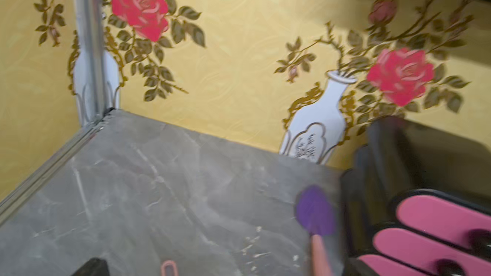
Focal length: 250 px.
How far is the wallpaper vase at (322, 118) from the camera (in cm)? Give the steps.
Actual size ≈ 11.6 cm
Edges: (300, 109), (345, 127)
Size in pixels = sqrt((345 - 300)^2 + (127 - 109)^2) = 48 px
Distance = focal length * actual size / size in pixels = 250 * 11.6 / 48 = 60.4 cm
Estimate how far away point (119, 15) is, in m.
0.528
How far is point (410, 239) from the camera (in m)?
0.324
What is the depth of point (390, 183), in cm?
33.5
